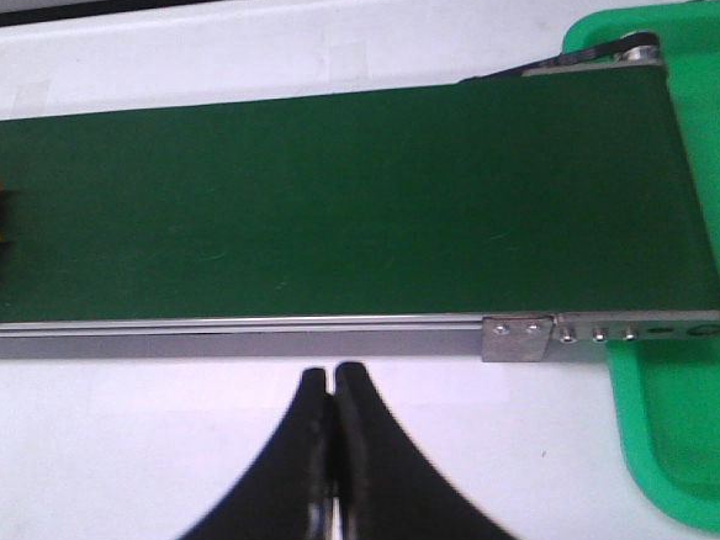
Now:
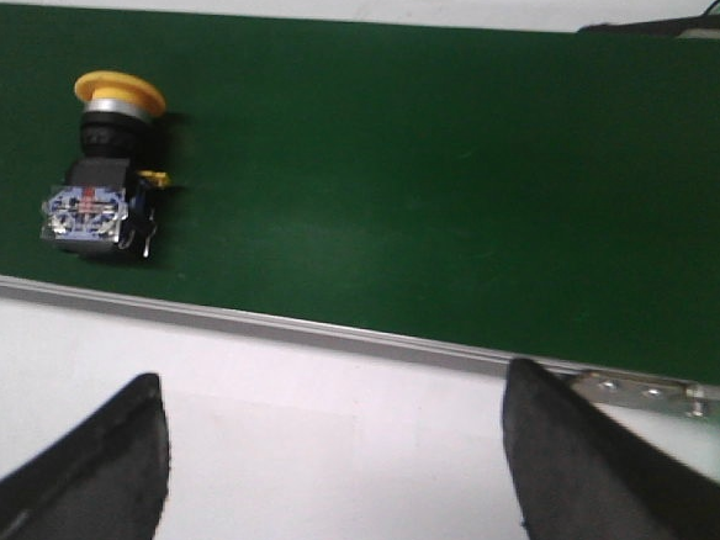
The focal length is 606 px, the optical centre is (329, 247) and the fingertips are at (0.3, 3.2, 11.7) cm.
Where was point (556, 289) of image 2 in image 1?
[452, 263]
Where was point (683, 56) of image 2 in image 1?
[520, 88]
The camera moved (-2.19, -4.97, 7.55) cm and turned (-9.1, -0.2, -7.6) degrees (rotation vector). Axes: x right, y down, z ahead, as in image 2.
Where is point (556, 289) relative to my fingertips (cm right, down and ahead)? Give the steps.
Match in image 1: (452, 263)
Lens distortion: small
Corrected for the turn = (452, 263) rotated by (9.1, 0.2, 7.6) degrees = (458, 183)
Disparity in y = 183 - 289 = -106 px
Pixels from centre = 183 - 247 = -64 px
Depth = (focal length * move down - pixels from centre * move ahead) / disparity = (606 * (-4.97) - (-64) * 7.55) / (-106) = (-3011.82 - (-483.2)) / (-106) = -2528.62 / (-106) = 23.9 cm
Right of the camera = (x - centre x) * depth / focal length = (556 - 329) * 23.9 / 606 = 9.0 cm
Down from the camera = (y - centre y) * depth / focal length = (289 - 247) * 23.9 / 606 = 1.7 cm
From the fingertips = (right, down, depth) - fingertips = (9.0, 1.7, 23.9) - (0.3, 3.2, 11.7) = (8.7, -1.5, 12.2) cm
Between the fingers? no
